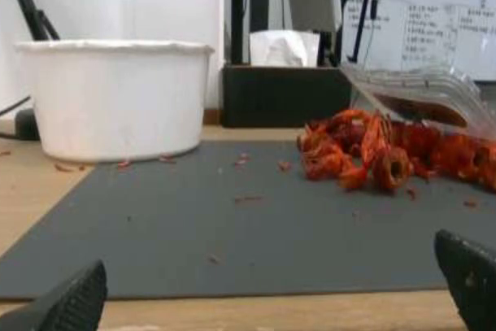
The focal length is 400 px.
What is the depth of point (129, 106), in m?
0.393
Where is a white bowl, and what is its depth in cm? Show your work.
Pixel: (119, 99)
Opposite edges: (33, 100), (203, 100)
Size in pixels = 203 − 33 = 170 px
Real size ≈ 18.0 cm
Distance = focal length × real size ÷ size in pixels = 400 × 18.0 ÷ 170 = 42.4 cm
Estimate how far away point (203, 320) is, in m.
0.160
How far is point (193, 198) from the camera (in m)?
0.310
